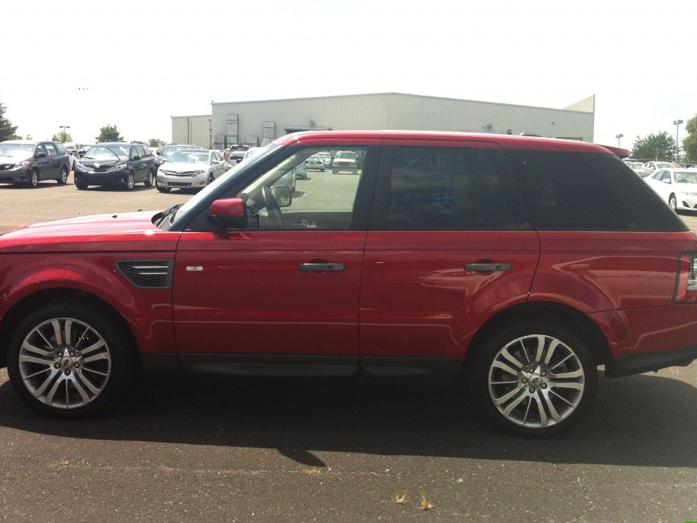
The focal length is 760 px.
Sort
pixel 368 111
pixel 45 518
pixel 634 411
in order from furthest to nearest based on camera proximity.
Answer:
1. pixel 368 111
2. pixel 634 411
3. pixel 45 518

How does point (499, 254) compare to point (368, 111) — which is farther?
point (368, 111)

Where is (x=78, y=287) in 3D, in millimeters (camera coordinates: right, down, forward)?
(-1616, 154, 4555)

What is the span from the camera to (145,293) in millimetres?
4554

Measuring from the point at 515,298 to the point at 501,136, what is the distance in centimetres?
104

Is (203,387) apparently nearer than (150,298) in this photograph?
No

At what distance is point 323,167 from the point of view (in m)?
4.75

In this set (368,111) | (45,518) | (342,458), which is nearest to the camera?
(45,518)

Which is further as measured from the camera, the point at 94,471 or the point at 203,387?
the point at 203,387

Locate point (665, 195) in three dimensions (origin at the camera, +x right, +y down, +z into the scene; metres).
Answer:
(11.04, -2.29, 26.67)

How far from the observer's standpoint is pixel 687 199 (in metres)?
25.4

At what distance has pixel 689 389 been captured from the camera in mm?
5705

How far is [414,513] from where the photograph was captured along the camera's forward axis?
3.64 m

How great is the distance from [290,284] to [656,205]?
2.29 meters

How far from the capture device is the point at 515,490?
154 inches

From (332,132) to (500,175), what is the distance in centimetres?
107

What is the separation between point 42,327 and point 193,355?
0.94 meters

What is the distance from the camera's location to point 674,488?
400cm

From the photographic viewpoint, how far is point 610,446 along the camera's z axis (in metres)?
4.56

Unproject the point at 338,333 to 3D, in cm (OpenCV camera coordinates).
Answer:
(-6, 43, 454)

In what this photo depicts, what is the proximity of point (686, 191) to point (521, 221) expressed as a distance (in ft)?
76.3

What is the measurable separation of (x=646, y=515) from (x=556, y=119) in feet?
243

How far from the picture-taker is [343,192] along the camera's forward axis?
466 cm
